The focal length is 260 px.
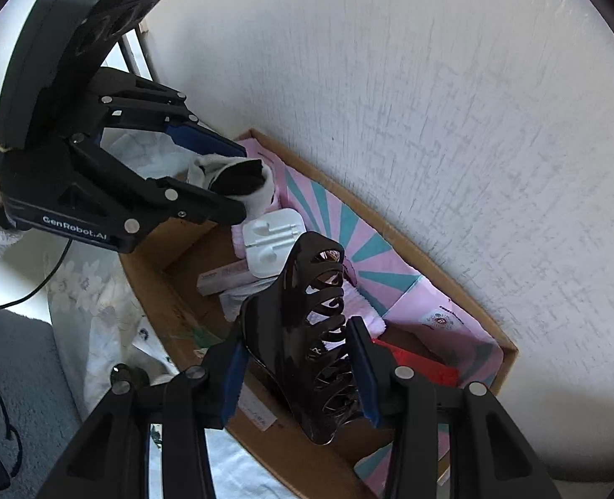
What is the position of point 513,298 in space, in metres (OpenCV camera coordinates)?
(0.137, 0.031, 0.128)

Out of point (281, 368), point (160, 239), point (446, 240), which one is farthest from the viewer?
point (160, 239)

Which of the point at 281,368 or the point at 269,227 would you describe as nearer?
the point at 281,368

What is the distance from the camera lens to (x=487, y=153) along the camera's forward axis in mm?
98

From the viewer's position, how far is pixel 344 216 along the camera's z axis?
0.209 meters

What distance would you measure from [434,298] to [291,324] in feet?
0.389

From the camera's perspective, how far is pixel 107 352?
22.7cm

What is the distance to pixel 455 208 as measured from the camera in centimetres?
13.4

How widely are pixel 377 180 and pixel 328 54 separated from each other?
9.2cm

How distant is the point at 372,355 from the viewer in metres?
0.089

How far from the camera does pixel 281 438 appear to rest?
0.140 metres

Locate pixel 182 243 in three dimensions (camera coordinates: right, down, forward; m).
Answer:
(-0.136, -0.007, 0.262)

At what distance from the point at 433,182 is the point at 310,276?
0.092 m

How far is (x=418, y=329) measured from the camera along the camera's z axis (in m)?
0.202

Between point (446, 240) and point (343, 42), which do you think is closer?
point (343, 42)

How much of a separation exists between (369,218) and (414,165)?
0.063 metres

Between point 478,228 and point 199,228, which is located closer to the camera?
point 478,228

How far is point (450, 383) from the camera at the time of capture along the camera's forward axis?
174 millimetres

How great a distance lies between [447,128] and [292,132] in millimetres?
135

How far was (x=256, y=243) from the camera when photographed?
24.2cm

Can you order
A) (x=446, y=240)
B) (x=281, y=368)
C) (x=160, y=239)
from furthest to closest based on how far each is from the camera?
1. (x=160, y=239)
2. (x=446, y=240)
3. (x=281, y=368)

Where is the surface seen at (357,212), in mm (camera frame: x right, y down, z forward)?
(40, -29, 199)

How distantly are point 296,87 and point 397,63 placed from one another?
8.6 cm
